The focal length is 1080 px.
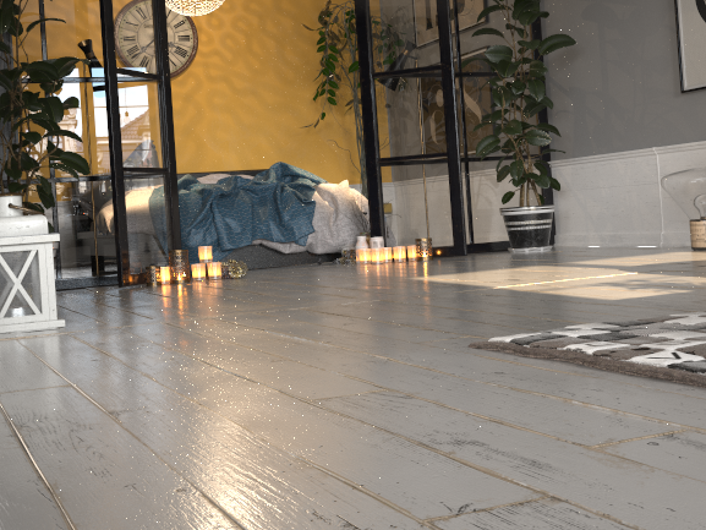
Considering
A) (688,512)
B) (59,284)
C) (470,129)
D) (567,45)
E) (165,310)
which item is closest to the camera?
(688,512)

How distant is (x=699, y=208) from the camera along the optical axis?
5.65 m

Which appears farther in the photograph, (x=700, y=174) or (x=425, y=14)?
(x=425, y=14)

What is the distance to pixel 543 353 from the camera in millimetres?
2173

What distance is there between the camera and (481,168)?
7.34 metres

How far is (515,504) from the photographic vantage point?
3.77 ft

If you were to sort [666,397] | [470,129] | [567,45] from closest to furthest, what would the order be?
[666,397], [567,45], [470,129]

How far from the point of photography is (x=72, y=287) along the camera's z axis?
6.32m

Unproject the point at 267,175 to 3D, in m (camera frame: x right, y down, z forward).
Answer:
(-0.62, -0.64, 7.78)

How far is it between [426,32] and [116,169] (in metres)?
2.18

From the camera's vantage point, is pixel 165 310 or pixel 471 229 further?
pixel 471 229

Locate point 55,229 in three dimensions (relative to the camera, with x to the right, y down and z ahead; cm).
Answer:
(-171, -21, 628)

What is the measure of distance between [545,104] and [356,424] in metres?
5.48

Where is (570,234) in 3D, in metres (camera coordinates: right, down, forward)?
(1.49, -0.21, 7.39)

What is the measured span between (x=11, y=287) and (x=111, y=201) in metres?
2.70

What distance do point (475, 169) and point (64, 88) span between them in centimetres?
274

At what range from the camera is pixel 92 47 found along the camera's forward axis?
20.8 ft

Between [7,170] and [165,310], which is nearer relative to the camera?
[165,310]

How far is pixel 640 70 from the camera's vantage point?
653 cm

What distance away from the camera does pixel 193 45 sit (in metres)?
9.23

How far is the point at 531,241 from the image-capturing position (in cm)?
691

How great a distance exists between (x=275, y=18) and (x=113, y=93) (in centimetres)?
386

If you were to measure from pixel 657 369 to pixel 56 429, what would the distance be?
1.01 m
